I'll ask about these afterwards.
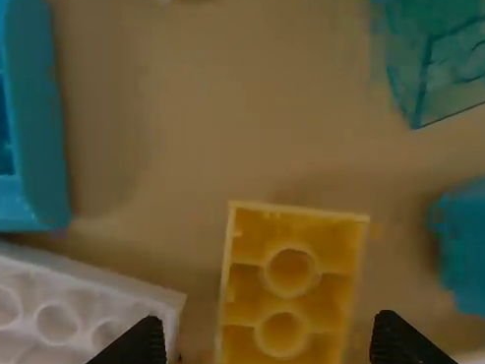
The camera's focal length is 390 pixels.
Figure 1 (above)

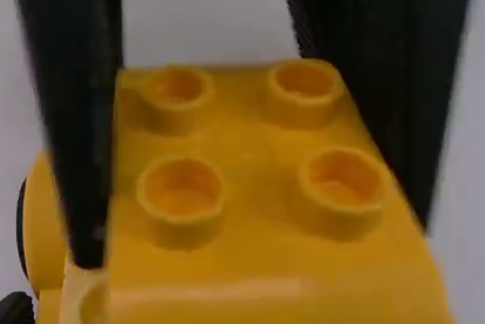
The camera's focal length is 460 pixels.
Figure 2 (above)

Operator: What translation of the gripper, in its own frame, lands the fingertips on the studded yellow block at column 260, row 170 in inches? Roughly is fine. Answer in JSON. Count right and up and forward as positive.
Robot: {"right_in": 0, "up_in": 2, "forward_in": -1}
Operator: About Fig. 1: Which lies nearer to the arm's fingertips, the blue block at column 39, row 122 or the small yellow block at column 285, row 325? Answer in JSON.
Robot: {"result": "small yellow block"}
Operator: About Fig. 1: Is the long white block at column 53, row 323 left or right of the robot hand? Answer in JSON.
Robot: {"result": "left"}
